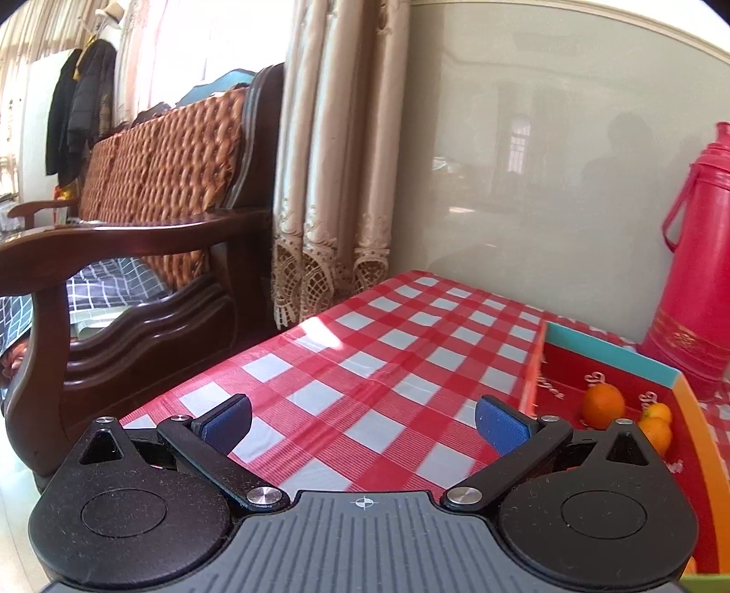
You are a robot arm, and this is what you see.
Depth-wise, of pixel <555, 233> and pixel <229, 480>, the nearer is pixel <229, 480>.
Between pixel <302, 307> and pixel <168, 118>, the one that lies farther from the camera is pixel <168, 118>.
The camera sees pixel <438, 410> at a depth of 0.258 m.
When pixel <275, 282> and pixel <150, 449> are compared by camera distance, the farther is pixel <275, 282>.
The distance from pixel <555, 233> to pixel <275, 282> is 0.494 m.
